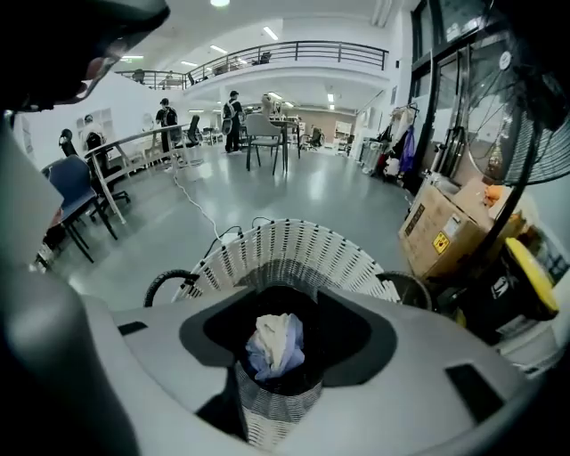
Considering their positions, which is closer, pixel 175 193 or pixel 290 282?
pixel 290 282

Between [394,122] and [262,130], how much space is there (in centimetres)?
292.6

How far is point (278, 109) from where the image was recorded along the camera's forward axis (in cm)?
415.8

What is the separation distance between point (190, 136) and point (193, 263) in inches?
108.57

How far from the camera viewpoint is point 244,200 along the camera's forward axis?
122.7 cm

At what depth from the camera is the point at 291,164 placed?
2.499m

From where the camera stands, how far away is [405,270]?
68.1 cm

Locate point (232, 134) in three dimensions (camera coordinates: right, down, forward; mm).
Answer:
(-1556, -2491, 3283)

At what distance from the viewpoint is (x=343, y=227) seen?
1008 mm

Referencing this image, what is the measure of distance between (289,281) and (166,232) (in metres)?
0.981

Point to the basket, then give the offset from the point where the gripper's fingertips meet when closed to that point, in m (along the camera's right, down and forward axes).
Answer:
[294,249], offset (0.029, 0.029, 0.283)

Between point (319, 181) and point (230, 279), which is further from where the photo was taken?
point (319, 181)

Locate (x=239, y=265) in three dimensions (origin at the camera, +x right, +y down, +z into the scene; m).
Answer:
(-0.122, 0.113, 0.325)

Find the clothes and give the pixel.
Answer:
(275,345)

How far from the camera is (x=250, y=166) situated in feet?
7.236

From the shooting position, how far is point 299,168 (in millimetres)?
2286

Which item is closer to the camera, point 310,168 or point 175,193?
point 175,193

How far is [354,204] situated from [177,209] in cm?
176.4

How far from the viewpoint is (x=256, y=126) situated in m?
1.450
